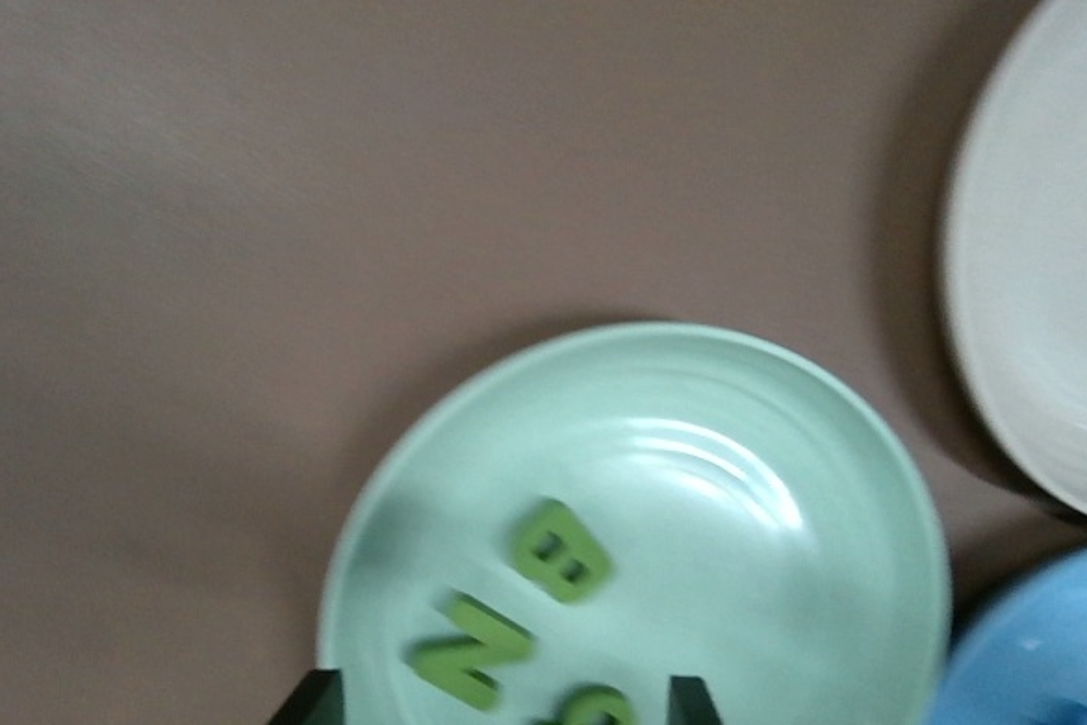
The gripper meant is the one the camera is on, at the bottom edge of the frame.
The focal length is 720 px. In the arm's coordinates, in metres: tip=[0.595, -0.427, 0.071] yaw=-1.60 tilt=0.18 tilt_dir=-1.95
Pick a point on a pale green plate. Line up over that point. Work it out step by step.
Pale green plate: pixel (640, 592)
Where the gripper would land: (485, 619)
Error right in the image ≈ 0.053 m
Error up in the image ≈ 0.003 m
Image right, in the arm's axes = (cos(yaw), sin(yaw)) = (cos(-1.60), sin(-1.60)) = (-0.029, -1.000)
Image up, in the arm's axes = (-sin(yaw), cos(yaw)) = (1.000, -0.029)
Move = error right * image right + error up * image up = 0.053 * (-0.029, -1.000) + 0.003 * (1.000, -0.029) = (0.001, -0.053) m
Goal = tip + move = (0.595, -0.427) + (0.001, -0.053) = (0.596, -0.480) m
Length of the move = sqrt(0.001^2 + (-0.053)^2) = 0.053 m
Lined up to begin with (within 0.02 m)? 0.053 >= 0.02, so no
